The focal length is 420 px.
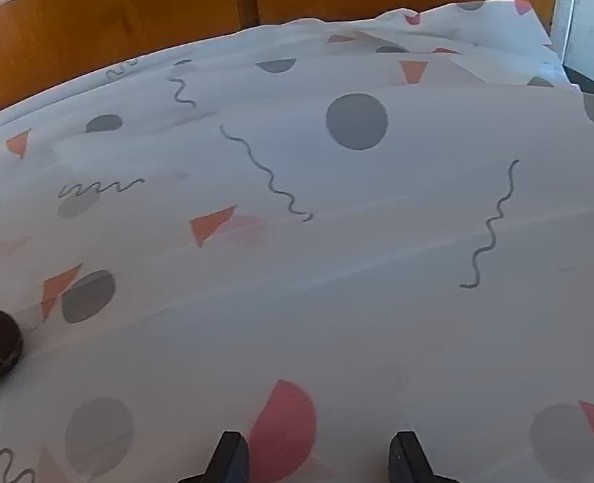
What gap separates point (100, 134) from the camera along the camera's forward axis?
0.923 ft

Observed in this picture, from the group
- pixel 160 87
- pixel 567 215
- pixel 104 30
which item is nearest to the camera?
pixel 567 215

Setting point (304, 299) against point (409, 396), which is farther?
point (304, 299)

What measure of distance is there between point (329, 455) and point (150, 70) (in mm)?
377

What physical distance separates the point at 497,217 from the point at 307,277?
96 millimetres

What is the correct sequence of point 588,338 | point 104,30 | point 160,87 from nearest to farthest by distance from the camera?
1. point 588,338
2. point 160,87
3. point 104,30

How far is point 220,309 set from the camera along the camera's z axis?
163mm

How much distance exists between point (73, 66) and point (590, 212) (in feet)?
1.50

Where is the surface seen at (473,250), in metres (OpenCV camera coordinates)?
(0.076, 0.002, 0.172)

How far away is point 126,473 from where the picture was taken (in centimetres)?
11.5

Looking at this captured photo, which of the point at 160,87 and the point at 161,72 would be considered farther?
the point at 161,72

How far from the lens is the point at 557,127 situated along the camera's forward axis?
0.589 ft

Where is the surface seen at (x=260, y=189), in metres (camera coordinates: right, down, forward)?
(-0.019, -0.028, 0.222)

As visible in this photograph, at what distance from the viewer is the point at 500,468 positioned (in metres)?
0.10

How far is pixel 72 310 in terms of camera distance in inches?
6.82

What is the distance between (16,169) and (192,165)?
0.532 ft

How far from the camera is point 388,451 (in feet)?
0.37

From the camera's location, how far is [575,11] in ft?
1.30

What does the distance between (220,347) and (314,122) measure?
12.6 cm

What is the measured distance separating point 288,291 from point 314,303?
0.041ft

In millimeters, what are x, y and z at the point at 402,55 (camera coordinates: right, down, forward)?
(81, -153, 308)

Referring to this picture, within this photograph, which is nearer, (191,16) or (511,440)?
(511,440)

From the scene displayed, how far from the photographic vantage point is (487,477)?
10.3cm
